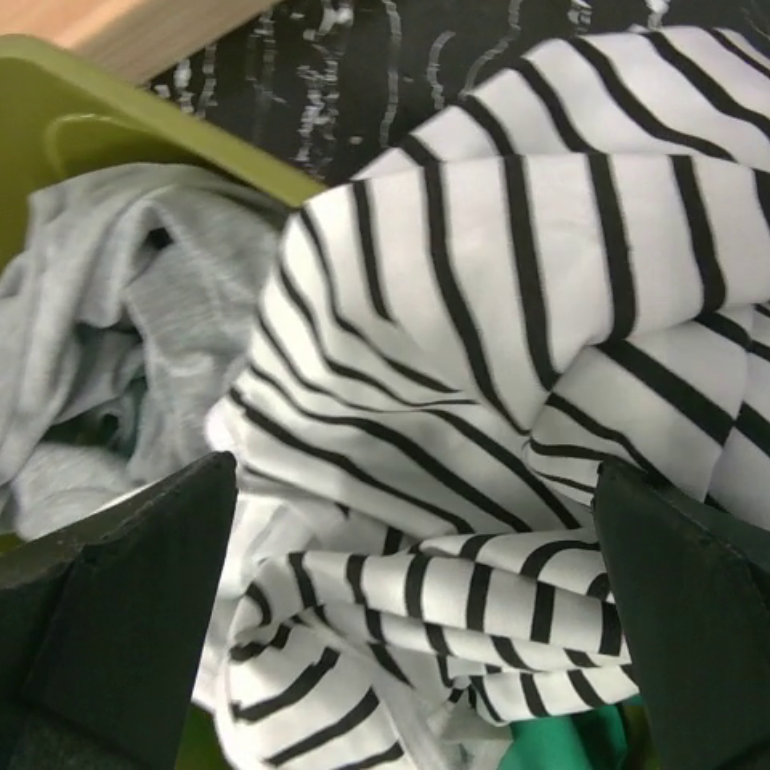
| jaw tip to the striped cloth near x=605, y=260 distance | 0.065 m |
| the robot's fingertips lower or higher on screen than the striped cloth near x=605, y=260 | lower |
